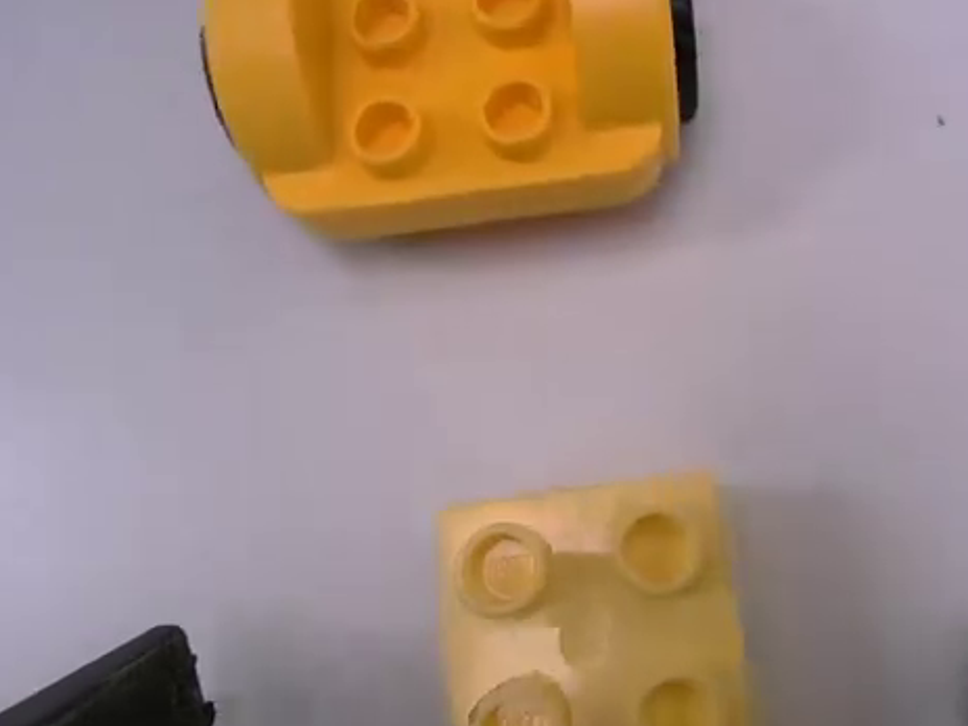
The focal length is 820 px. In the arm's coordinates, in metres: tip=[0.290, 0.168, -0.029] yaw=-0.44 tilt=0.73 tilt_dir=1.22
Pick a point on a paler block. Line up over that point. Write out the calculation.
Paler block: at (592, 637)
Where the gripper would land: (589, 670)
Error right in the image: about 0.001 m
Error up in the image: about 0.004 m
Image right, in the arm's axes = (cos(yaw), sin(yaw)) = (cos(-0.44), sin(-0.44)) = (0.905, -0.426)
Image up, in the arm's axes = (-sin(yaw), cos(yaw)) = (0.426, 0.905)
Move = error right * image right + error up * image up = 0.001 * (0.905, -0.426) + 0.004 * (0.426, 0.905) = (0.003, 0.003) m
Target = tip + move = (0.290, 0.168) + (0.003, 0.003) = (0.293, 0.171) m
Distance to move = sqrt(0.003^2 + 0.003^2) = 0.004 m
Lined up before moving (within 0.02 m)? 0.004 < 0.02, so yes
